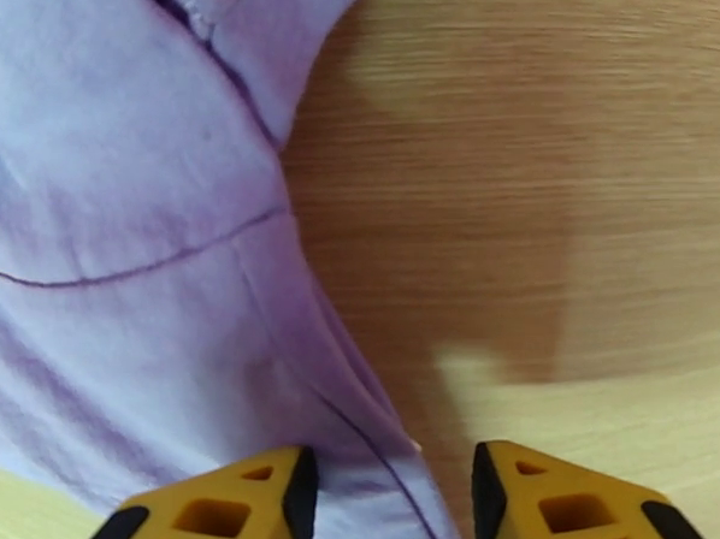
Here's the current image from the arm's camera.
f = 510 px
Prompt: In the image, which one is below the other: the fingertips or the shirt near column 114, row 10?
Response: In the image, the fingertips are below the shirt near column 114, row 10.

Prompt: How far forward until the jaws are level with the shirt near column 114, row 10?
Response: It's 0.7 in.

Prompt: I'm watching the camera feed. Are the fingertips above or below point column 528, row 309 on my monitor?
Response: In the frame, the fingertips are below point column 528, row 309.

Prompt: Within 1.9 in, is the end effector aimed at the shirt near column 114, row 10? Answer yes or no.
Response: no

